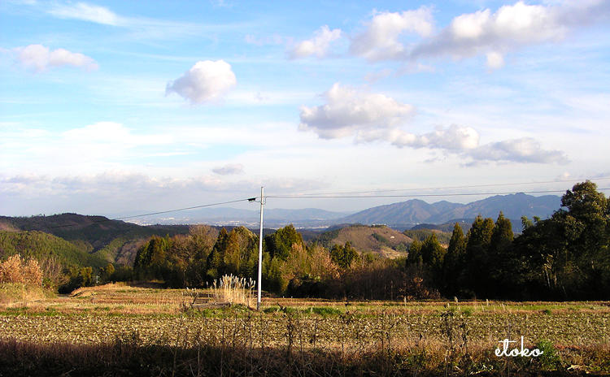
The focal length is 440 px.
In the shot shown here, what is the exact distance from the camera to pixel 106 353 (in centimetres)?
649

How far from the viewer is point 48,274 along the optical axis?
172ft

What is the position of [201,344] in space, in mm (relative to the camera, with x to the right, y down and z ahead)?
(-1485, 2231, 6371)

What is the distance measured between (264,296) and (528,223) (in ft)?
59.0

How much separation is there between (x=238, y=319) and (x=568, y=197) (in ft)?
68.9

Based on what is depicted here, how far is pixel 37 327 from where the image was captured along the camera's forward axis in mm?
13633

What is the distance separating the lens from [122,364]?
20.6 ft

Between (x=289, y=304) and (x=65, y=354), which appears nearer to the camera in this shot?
(x=65, y=354)

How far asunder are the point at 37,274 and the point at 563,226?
34.1 meters

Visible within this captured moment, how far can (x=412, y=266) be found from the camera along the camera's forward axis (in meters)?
32.6

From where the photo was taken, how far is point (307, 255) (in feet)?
127

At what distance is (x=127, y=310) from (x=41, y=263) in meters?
44.7

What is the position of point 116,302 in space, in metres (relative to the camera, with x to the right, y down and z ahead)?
(-9.69, 5.88, 22.89)

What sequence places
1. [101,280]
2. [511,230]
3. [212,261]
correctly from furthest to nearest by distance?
[101,280] → [212,261] → [511,230]

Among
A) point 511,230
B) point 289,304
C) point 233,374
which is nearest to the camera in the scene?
point 233,374

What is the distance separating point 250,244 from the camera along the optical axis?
50281 millimetres

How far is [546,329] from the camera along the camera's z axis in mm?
12656

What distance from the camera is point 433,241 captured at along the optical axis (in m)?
38.9

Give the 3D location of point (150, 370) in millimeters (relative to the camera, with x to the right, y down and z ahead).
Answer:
(-2074, 2457, 5984)

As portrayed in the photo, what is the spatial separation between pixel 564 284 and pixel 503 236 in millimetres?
7302

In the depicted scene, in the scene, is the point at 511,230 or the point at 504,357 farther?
the point at 511,230

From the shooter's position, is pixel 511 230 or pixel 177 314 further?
pixel 511 230

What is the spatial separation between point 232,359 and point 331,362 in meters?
1.33
